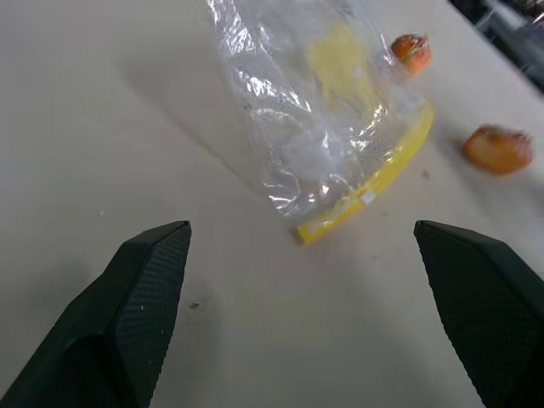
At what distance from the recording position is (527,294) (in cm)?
6.1

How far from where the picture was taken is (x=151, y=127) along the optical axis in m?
0.168

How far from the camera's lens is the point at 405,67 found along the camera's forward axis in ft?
1.126

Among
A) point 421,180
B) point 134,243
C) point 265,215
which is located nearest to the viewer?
point 134,243

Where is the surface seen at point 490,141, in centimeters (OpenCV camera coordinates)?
(21.2, -6.3, 32.2)

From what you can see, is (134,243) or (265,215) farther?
(265,215)

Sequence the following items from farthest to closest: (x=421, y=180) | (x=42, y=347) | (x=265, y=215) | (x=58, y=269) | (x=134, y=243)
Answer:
1. (x=421, y=180)
2. (x=265, y=215)
3. (x=58, y=269)
4. (x=134, y=243)
5. (x=42, y=347)

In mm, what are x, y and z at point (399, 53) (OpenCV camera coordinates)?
(130, -154, 335)

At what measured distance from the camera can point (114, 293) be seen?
0.205ft

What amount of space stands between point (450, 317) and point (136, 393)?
0.074 metres

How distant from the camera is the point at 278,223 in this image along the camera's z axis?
0.563ft

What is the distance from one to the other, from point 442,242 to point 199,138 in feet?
0.425

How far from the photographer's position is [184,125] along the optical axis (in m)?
0.177

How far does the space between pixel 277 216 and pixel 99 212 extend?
82 mm

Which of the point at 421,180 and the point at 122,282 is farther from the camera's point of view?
the point at 421,180

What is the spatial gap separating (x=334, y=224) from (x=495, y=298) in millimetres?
115

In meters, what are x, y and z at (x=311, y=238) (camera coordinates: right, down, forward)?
(0.021, 0.016, 0.173)

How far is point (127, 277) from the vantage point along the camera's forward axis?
6.6 cm

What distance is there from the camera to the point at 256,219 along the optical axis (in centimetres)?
16.7

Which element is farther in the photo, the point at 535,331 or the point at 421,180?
the point at 421,180

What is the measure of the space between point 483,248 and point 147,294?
73mm

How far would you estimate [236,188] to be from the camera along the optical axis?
0.563 ft

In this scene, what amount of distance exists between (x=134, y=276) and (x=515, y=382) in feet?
0.246
